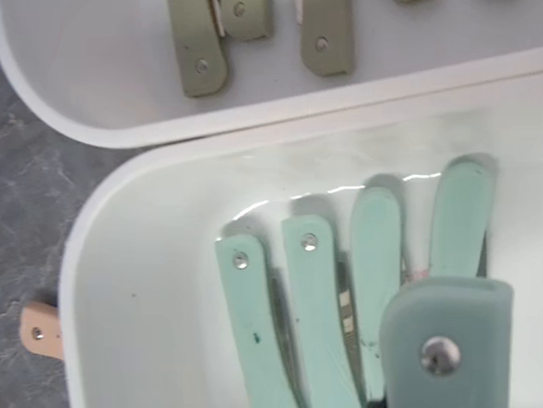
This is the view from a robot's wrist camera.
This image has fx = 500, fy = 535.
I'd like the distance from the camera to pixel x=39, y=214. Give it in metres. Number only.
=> 0.297
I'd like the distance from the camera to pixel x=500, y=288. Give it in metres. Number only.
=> 0.077
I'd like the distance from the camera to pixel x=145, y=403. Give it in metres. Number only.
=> 0.214
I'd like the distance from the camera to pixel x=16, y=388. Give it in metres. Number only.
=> 0.302
